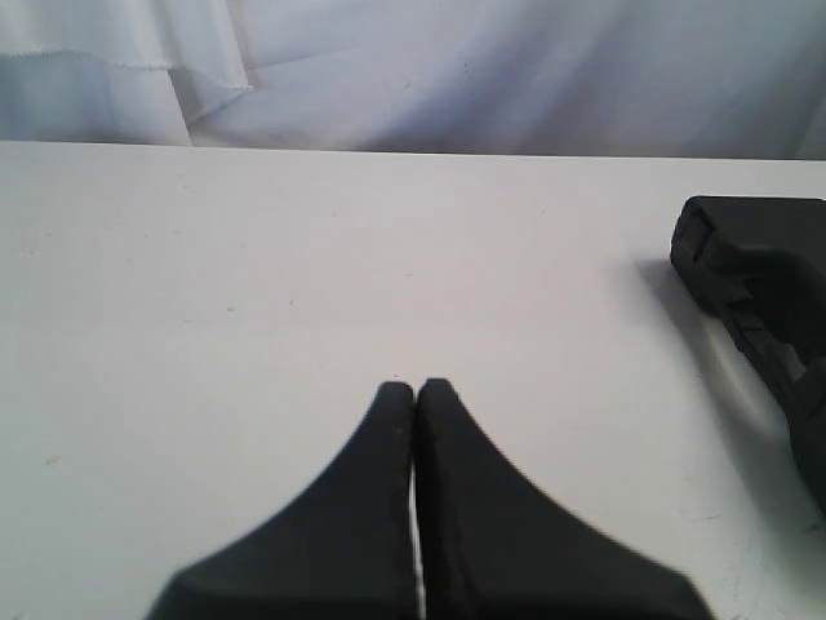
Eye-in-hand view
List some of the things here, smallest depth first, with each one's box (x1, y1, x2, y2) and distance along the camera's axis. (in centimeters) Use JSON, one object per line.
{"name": "black plastic device", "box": [671, 196, 826, 510], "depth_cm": 40.8}
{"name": "white curtain", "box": [0, 0, 826, 159], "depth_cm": 78.6}

